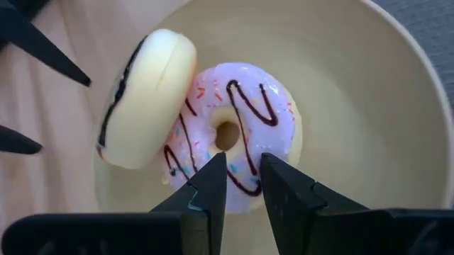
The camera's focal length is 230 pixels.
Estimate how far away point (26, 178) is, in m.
0.23
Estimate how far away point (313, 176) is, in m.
0.13
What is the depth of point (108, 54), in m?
0.22
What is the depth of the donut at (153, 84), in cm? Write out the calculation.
Actual span: about 7.3 cm
Opposite edges: (119, 166), (174, 32)
Apparent span = sqrt((174 - 119)^2 + (166 - 32)^2) = 145 px
Distance = focal length * actual span / apparent span = 230 * 7.3 / 145 = 11.6 cm
